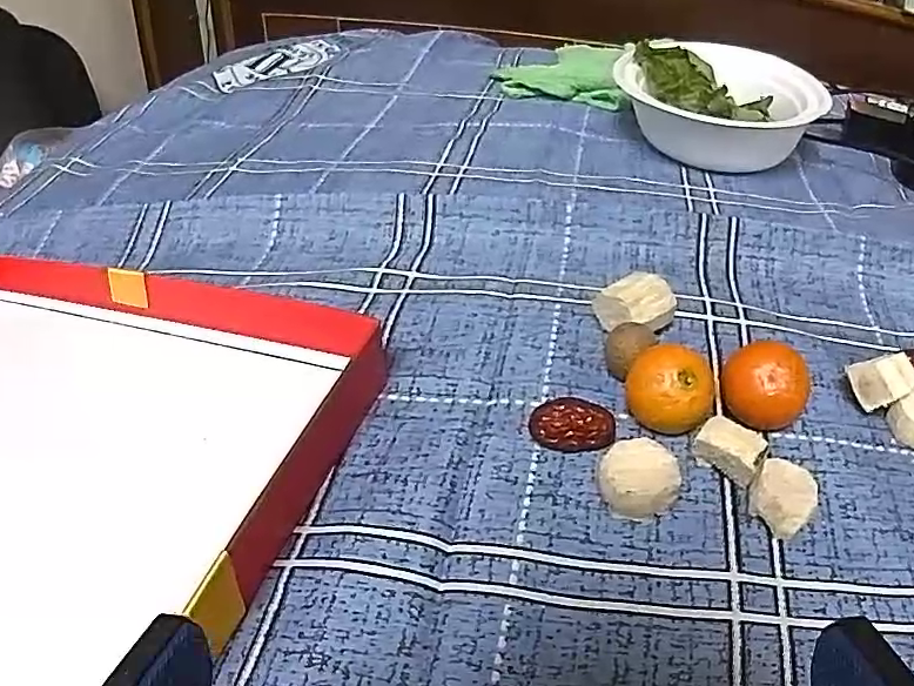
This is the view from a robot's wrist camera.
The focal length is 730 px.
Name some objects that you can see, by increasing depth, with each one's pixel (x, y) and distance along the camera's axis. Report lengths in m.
white cube snack: [784, 495], 0.225 m
white cube snack: [638, 478], 0.226 m
white cube snack: [721, 444], 0.237 m
red dried date: [566, 424], 0.251 m
beige round ball: [626, 342], 0.278 m
white cube snack: [646, 300], 0.292 m
white plastic bowl: [705, 142], 0.419 m
green leafy vegetable: [673, 75], 0.451 m
green cloth: [580, 73], 0.556 m

